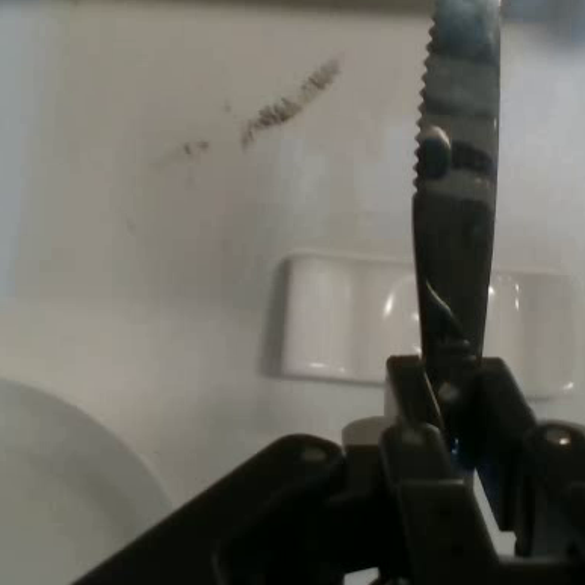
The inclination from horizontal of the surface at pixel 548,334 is 3°.
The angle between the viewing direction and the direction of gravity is 2°.
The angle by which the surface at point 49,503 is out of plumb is 84°.
